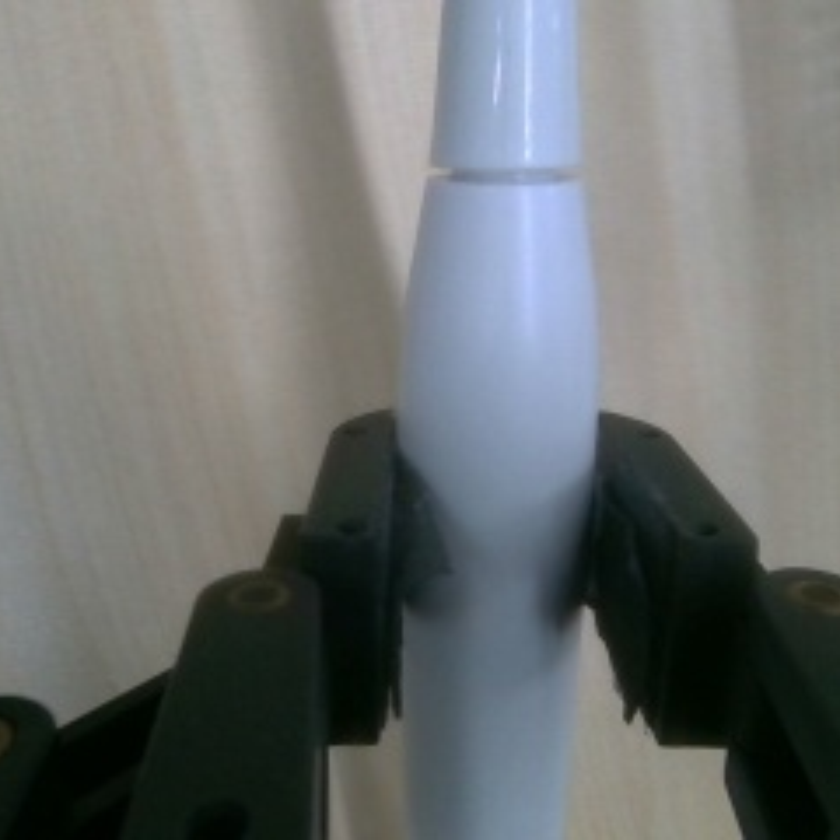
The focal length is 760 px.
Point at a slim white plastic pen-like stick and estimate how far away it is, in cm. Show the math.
Position in the image: (495, 351)
Endpoints: (400, 420), (596, 420)
Apparent size = 596 - 400 = 196 px
True size: about 2.2 cm
Depth = focal length * true size / apparent size = 760 * 2.2 / 196 = 8.5 cm
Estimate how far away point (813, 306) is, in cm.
14.7
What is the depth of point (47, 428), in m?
0.128
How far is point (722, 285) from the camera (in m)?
0.143
